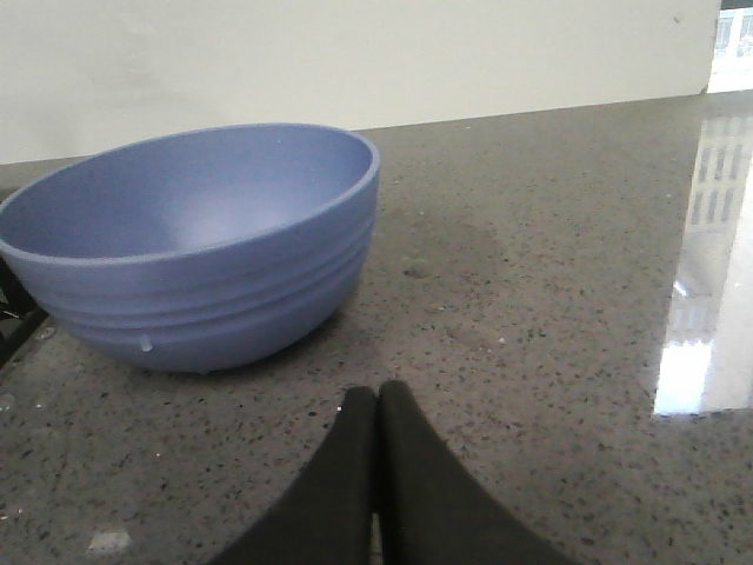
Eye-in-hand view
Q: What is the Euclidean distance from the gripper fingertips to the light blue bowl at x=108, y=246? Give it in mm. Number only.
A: 207
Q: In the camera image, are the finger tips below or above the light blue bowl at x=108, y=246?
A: below
